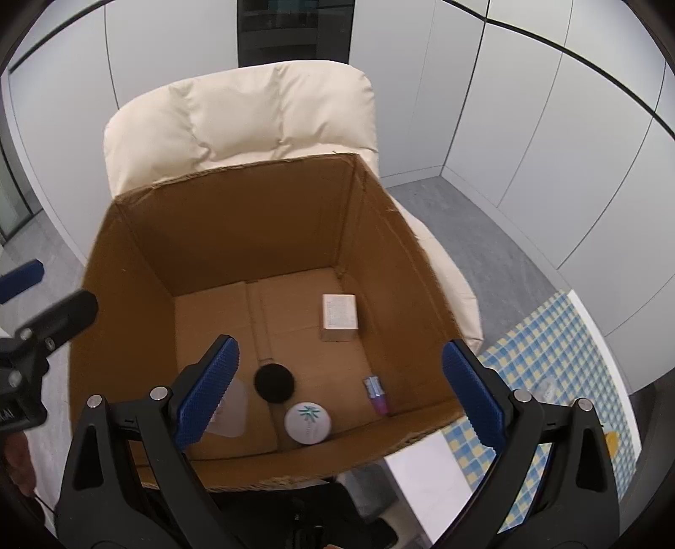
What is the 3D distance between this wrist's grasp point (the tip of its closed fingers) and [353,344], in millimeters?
253

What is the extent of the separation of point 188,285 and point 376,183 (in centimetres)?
31.9

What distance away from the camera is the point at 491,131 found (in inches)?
40.28

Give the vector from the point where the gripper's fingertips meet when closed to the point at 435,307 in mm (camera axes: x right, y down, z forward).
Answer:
(76, -3, 67)

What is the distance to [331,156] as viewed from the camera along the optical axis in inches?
10.74

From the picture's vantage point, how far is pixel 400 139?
110.5 cm

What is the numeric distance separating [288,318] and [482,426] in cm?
33.9

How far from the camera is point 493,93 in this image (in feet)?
2.931

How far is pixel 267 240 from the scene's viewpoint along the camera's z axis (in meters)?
0.344

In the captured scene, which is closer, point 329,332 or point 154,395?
point 154,395

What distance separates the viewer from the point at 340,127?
1.350 ft

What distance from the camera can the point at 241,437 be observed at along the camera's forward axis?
0.868 ft

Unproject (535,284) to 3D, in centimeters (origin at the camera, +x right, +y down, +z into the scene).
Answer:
(96.9, 8.8, 100.3)

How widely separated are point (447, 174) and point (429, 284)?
4.833 ft

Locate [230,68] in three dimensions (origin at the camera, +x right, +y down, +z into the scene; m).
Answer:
(-0.309, -0.566, 0.536)

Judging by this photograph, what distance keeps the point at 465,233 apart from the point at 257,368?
1.158m

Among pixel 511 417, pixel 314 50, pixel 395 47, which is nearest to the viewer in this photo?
pixel 511 417

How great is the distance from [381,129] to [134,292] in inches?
42.53

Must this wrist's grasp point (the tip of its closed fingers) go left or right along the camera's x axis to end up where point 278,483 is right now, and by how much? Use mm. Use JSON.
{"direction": "left", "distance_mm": 31}

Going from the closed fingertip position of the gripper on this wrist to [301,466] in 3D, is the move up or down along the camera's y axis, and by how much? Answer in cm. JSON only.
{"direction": "down", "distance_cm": 9.8}

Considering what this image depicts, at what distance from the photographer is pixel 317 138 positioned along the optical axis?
43.1 cm

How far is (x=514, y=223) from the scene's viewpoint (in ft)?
3.687

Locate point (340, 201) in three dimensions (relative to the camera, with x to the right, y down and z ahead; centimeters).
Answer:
(0.2, -8.3, 32.8)

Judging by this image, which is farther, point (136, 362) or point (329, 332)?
point (329, 332)

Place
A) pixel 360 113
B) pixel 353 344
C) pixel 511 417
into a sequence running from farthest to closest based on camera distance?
pixel 360 113, pixel 353 344, pixel 511 417

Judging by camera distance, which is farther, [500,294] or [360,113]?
[500,294]
